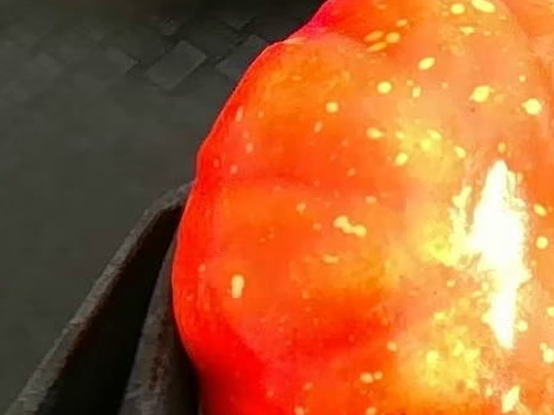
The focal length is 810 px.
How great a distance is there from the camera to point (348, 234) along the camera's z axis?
0.246 feet

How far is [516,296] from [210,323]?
0.097ft

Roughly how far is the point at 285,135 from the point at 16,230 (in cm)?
9.8

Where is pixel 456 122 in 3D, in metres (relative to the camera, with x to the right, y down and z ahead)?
(0.018, -0.008, 0.079)

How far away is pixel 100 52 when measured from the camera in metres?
0.184

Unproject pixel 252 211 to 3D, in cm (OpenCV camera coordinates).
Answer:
(-0.2, 0.0, 8.1)

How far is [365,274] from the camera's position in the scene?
73 millimetres

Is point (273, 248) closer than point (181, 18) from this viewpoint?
Yes

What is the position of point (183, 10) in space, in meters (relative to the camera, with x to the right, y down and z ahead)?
(-0.020, -0.044, 0.187)

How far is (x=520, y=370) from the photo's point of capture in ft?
0.239

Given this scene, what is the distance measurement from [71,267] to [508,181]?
0.332ft

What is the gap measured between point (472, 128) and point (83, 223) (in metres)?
0.101

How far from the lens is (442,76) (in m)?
0.081

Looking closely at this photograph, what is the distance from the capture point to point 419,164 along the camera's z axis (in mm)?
76

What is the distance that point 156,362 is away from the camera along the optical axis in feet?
0.275

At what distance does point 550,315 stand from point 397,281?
0.054 feet

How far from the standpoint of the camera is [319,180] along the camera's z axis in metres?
0.079

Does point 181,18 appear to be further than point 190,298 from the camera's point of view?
Yes

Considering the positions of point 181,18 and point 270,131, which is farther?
point 181,18

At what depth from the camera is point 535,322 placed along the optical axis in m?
0.075
